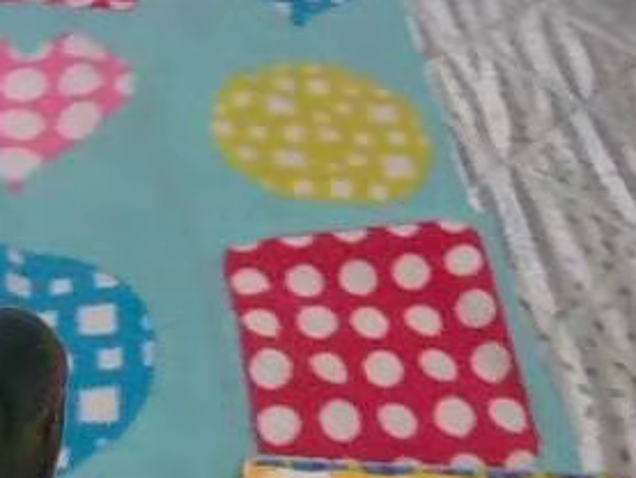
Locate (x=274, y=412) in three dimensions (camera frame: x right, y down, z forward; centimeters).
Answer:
(-1.9, 7.7, 40.9)

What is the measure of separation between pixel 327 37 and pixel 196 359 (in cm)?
29.6

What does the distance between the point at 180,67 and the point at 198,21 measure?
0.178 feet

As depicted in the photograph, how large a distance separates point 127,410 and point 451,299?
173 millimetres

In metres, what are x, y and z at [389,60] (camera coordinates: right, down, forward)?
(0.048, -0.117, 0.635)

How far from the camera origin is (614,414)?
17.94 inches

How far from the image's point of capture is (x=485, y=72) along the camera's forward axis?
65.3cm

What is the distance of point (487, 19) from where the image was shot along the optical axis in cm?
70.7

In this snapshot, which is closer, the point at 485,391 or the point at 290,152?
the point at 485,391

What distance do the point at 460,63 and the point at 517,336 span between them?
0.800ft

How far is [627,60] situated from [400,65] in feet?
0.619

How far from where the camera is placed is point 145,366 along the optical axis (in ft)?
1.360

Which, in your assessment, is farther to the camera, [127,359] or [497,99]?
[497,99]

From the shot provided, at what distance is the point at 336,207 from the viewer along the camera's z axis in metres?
0.516

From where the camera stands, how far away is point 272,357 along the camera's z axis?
1.413ft

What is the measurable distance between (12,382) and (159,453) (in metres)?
0.309

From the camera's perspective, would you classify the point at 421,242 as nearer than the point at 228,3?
Yes

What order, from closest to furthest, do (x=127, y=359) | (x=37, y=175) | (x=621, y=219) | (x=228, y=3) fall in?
(x=127, y=359)
(x=37, y=175)
(x=621, y=219)
(x=228, y=3)

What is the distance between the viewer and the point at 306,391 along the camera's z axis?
1.380ft

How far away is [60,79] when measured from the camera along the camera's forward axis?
21.66 inches

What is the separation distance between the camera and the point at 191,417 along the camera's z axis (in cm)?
39.8

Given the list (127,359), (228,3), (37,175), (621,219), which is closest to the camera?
(127,359)

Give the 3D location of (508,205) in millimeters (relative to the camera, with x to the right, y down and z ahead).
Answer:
(112, -18, 555)
